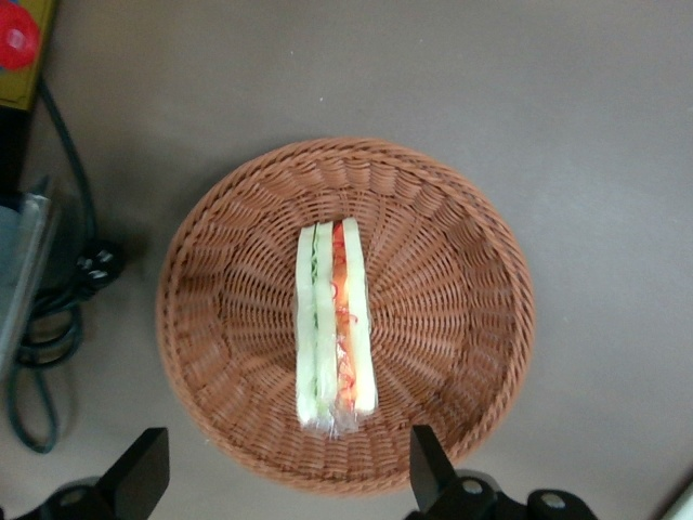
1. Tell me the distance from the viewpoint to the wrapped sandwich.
Approximately 25.8 cm
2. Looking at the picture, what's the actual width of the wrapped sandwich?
Approximately 4.9 cm
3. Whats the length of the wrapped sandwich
Approximately 15.2 cm
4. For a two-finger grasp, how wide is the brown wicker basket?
Approximately 28.6 cm
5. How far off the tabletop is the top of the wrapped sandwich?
Approximately 12.8 cm
